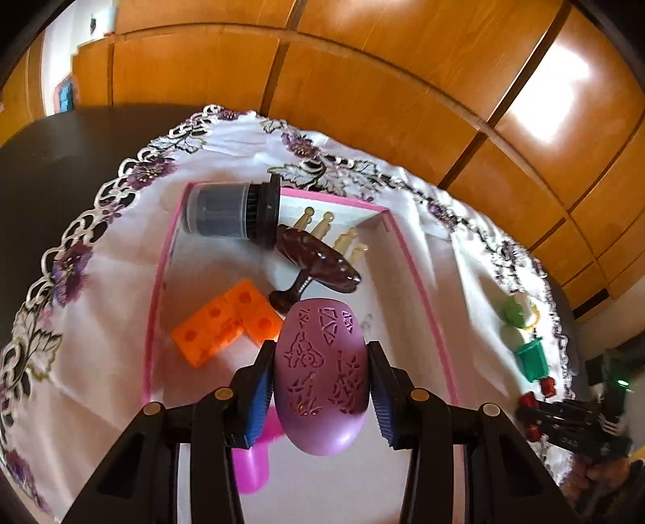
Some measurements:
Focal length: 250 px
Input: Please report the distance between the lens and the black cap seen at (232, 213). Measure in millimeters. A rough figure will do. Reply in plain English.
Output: The distance between the lens and the black cap seen at (232, 213) is 153 millimeters.
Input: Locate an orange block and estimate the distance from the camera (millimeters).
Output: (226, 326), 132 millimeters
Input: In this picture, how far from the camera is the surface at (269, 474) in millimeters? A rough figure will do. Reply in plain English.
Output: The estimated depth of the surface at (269, 474) from the camera is 110 millimeters.
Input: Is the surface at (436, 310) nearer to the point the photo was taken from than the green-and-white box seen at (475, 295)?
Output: I can't spot any green-and-white box.
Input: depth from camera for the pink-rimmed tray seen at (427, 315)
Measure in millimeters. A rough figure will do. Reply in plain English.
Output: The range from the camera to the pink-rimmed tray seen at (427, 315) is 179 millimeters.
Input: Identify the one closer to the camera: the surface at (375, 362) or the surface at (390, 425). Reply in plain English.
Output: Comparing the surface at (375, 362) and the surface at (390, 425), the smaller distance from the camera belongs to the surface at (390, 425).
